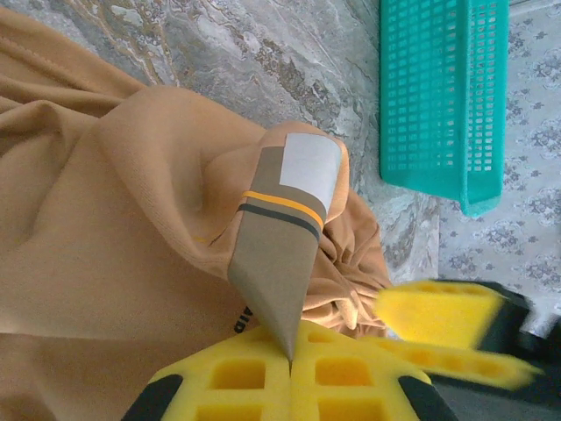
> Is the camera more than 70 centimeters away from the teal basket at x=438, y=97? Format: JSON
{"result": false}
